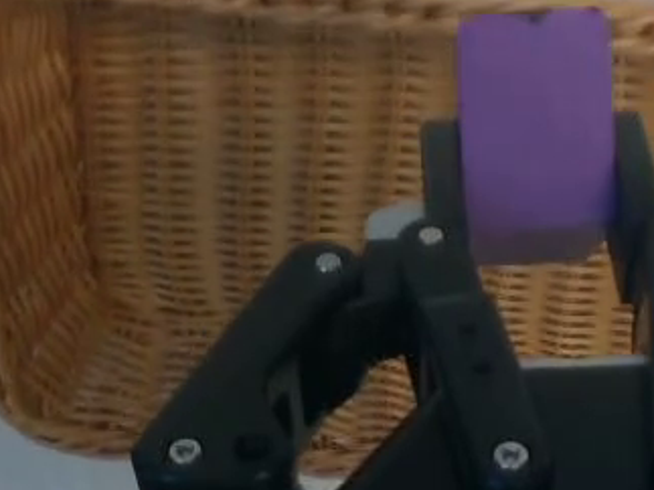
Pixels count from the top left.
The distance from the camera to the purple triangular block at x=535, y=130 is 0.204 m.
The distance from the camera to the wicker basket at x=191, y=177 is 0.446 m.
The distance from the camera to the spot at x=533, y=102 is 0.204 m.
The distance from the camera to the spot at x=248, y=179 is 0.445 m.
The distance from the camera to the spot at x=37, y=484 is 0.543 m.
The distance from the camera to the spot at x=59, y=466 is 0.537 m.
